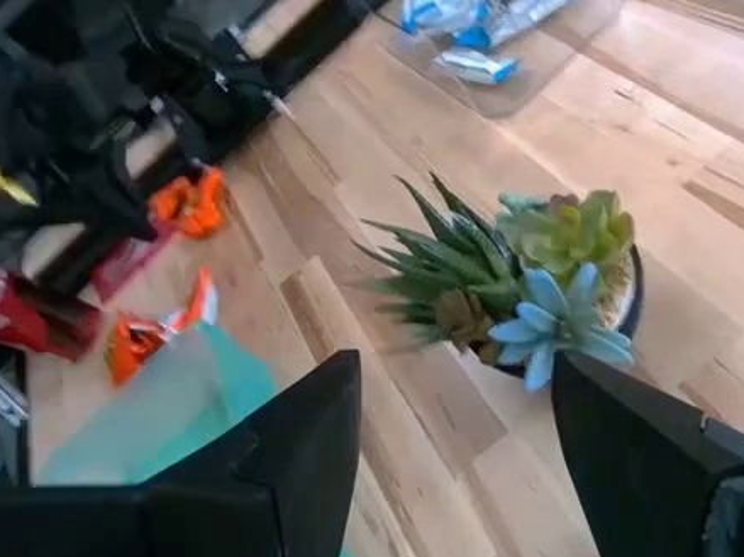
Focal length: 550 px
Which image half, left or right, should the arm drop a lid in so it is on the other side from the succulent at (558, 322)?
left
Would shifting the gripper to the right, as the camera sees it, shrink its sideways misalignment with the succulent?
yes
